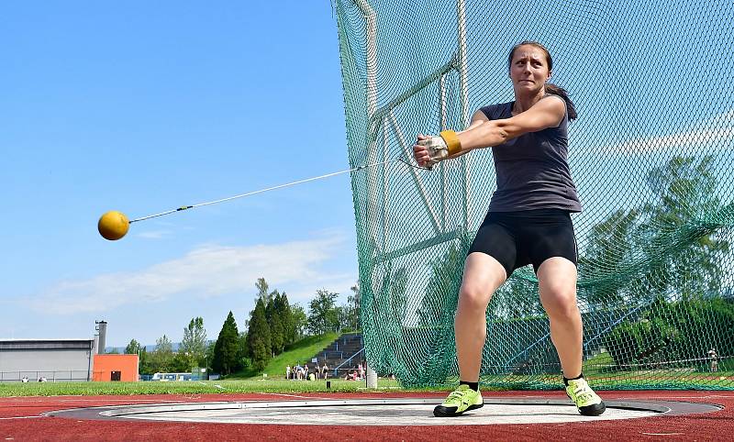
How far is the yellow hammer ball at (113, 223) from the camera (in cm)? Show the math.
Edges: (97, 225), (130, 225)
True size: about 19.8 cm
Size in pixels = 130 - 97 = 33 px
Focal length: about 770 px
Depth = focal length * true size / size in pixels = 770 * 19.8 / 33 = 462.0 cm
